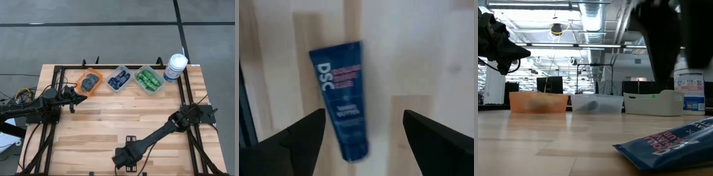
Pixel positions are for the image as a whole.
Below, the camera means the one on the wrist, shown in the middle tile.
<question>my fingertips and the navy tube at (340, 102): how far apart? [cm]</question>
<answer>3.2 cm</answer>
